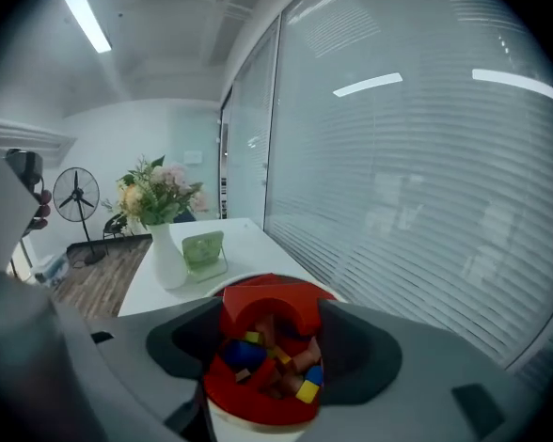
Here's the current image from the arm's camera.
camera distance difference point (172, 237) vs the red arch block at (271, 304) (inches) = 21.7
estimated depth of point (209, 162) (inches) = 89.0
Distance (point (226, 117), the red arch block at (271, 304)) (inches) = 113.1
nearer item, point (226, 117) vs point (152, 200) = point (152, 200)
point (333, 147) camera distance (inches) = 16.4
